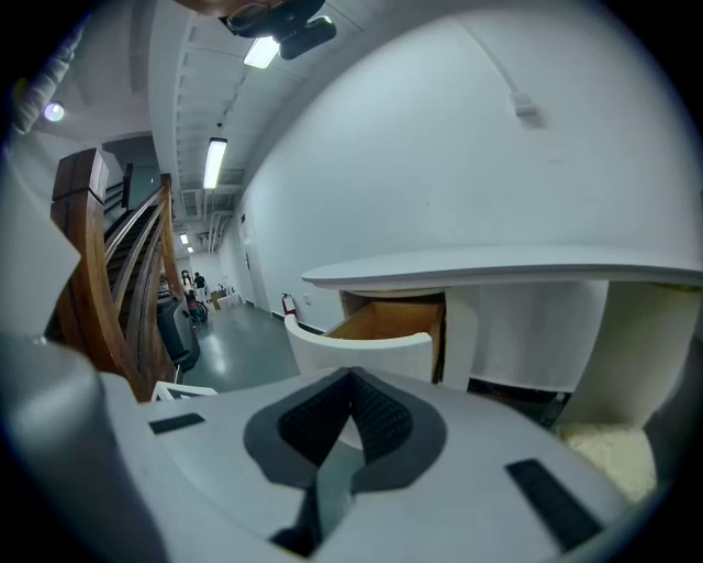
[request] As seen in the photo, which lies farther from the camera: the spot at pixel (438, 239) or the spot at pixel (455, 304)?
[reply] the spot at pixel (438, 239)
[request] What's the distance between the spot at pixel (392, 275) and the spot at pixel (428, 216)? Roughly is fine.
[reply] approximately 64 centimeters
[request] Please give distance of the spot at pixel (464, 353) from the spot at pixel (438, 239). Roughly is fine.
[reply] approximately 54 centimeters
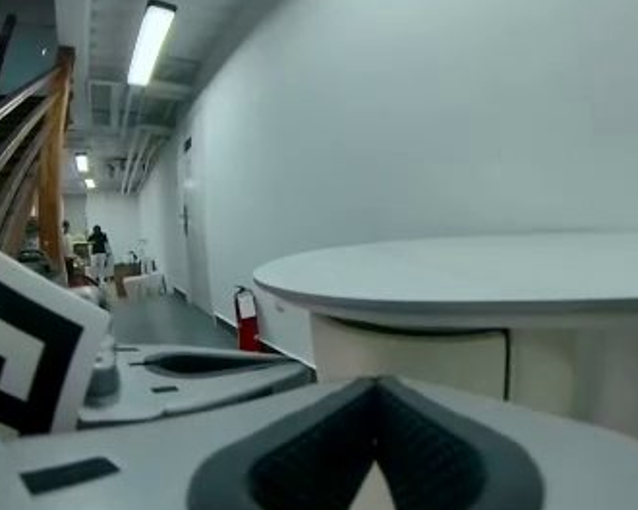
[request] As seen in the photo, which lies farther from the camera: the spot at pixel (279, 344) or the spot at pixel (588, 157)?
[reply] the spot at pixel (279, 344)
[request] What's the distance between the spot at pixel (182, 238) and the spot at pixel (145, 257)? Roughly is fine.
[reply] approximately 339 centimeters
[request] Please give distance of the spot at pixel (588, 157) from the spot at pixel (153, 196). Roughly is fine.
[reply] approximately 591 centimeters
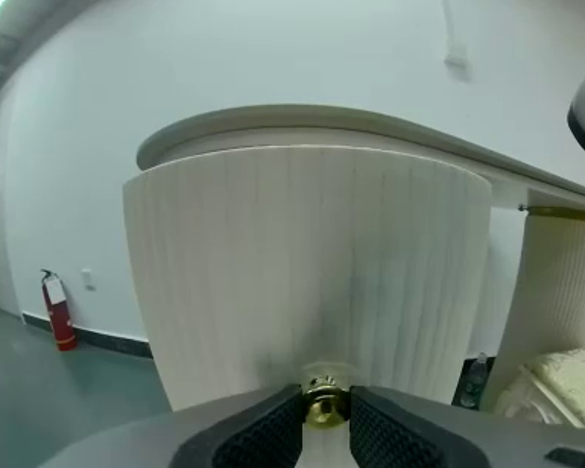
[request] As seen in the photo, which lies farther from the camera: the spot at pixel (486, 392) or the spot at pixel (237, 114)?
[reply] the spot at pixel (486, 392)
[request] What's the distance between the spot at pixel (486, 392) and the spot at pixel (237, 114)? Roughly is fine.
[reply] approximately 96 centimeters
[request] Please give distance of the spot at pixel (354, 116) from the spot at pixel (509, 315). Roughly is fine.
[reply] approximately 73 centimeters
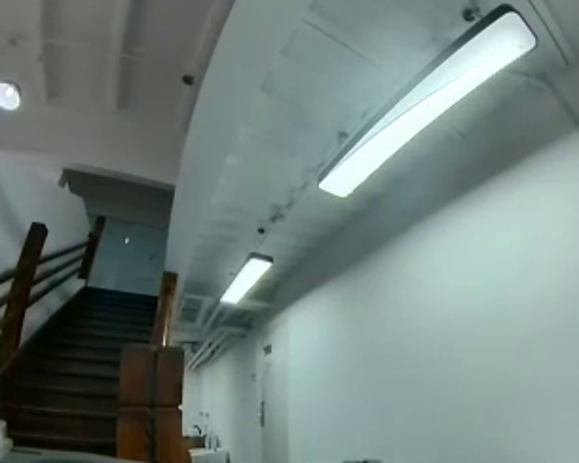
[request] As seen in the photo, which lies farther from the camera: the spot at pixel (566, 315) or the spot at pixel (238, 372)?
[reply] the spot at pixel (238, 372)
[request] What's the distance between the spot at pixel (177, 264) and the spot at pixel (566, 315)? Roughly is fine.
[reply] approximately 296 centimeters
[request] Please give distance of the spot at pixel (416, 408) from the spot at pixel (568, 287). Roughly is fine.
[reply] approximately 100 centimeters
